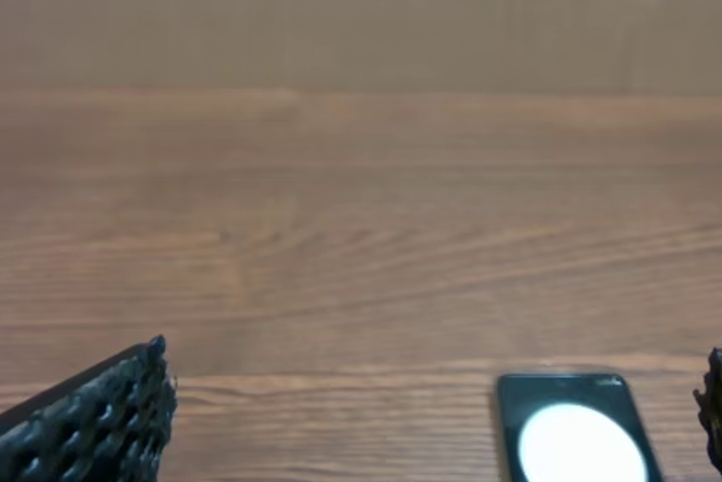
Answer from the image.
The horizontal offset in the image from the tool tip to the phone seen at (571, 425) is 63 millimeters to the right.
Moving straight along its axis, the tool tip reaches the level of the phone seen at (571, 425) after 122 millimeters.
